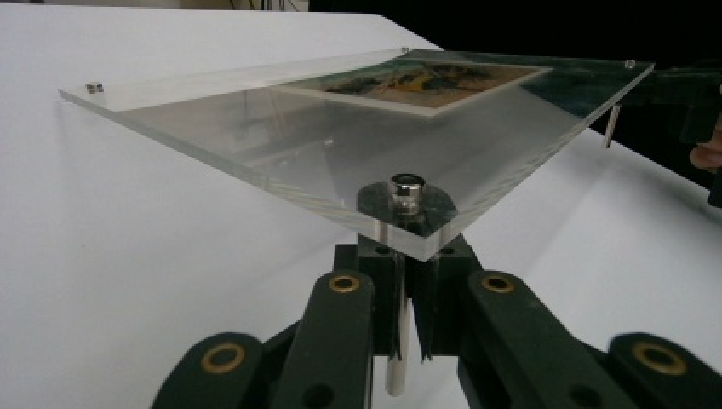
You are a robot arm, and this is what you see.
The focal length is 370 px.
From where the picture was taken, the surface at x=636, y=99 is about 276 mm away.
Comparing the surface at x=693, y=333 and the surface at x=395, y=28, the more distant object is the surface at x=395, y=28.
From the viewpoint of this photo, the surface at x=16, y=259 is 136 mm away.
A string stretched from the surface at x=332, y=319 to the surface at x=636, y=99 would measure 316 mm.
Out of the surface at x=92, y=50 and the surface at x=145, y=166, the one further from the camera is the surface at x=92, y=50.
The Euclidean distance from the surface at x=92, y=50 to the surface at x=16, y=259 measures 198 mm.
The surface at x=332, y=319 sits 62 mm from the camera.
